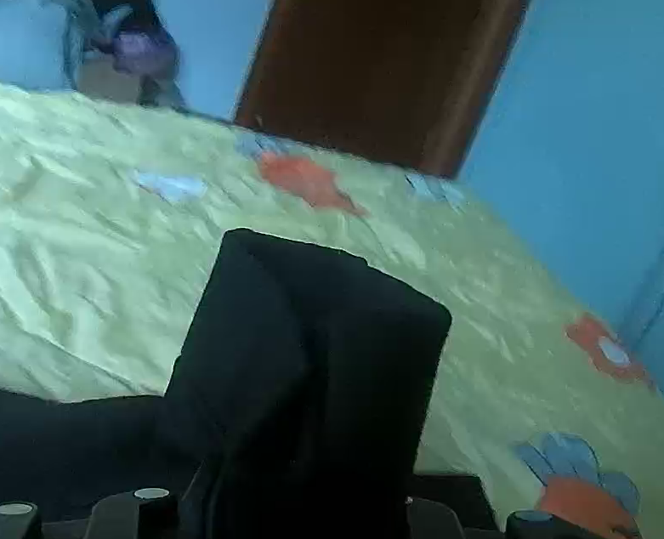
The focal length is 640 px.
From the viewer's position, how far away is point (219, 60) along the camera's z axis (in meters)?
2.359

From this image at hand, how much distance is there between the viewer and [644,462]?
38.3 cm

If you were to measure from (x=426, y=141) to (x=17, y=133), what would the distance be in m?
2.292

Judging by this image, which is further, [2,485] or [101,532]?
[2,485]

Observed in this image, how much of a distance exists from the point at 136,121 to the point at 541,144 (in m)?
0.960

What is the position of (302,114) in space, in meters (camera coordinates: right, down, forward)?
(-0.114, -0.624, 2.484)

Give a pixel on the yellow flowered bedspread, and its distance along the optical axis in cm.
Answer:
(17, 228), 36.7 cm

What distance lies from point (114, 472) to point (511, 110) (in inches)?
54.14

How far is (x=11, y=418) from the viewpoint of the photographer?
0.218 metres

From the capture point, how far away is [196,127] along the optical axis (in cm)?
63.7

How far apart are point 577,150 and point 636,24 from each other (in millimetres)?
287

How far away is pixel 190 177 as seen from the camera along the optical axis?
520 millimetres

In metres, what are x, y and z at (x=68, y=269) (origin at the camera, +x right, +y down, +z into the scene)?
(-0.155, -0.002, 0.349)

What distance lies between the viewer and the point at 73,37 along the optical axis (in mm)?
1735

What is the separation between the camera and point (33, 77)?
1.622 metres

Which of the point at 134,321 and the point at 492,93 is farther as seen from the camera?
the point at 492,93

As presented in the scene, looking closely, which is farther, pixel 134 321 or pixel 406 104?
pixel 406 104

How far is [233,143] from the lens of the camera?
634mm
